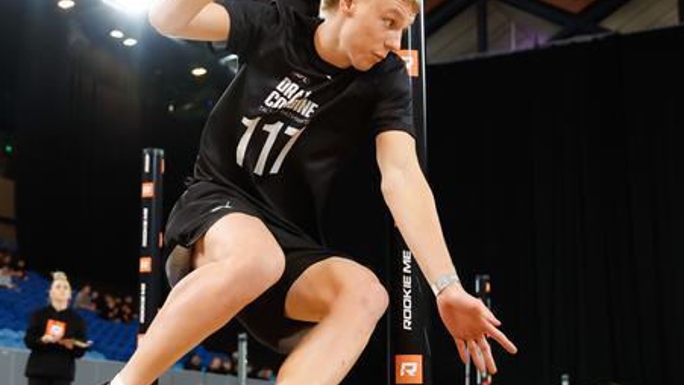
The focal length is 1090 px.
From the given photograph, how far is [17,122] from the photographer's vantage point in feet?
60.9

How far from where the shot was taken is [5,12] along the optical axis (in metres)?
17.7

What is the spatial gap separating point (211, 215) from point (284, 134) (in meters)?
0.31

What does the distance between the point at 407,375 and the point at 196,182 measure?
1.19 meters

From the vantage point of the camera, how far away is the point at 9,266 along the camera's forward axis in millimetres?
18204

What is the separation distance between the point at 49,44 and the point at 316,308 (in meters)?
15.9

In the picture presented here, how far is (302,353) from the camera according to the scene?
274cm

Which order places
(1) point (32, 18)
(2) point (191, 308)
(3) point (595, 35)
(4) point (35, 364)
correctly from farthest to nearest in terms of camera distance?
1. (3) point (595, 35)
2. (1) point (32, 18)
3. (4) point (35, 364)
4. (2) point (191, 308)

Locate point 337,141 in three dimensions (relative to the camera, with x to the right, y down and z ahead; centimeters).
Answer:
(-1, -14, 304)

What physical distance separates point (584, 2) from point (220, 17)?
21021 mm

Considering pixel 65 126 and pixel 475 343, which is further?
pixel 65 126

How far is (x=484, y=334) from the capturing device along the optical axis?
103 inches

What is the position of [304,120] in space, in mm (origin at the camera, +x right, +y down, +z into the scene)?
(-102, -193, 2923)

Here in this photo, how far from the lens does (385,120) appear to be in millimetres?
3039

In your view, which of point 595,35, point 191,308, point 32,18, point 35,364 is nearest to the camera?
point 191,308

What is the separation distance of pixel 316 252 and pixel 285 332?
244 millimetres

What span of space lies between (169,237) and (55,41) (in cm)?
1572

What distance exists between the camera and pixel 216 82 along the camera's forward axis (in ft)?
66.1

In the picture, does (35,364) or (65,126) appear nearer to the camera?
(35,364)

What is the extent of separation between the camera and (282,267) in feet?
8.90

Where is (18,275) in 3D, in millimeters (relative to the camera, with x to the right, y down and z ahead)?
(-5347, 1368, 17855)

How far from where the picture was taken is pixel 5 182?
23.2 meters

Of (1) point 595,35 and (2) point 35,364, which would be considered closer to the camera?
(2) point 35,364
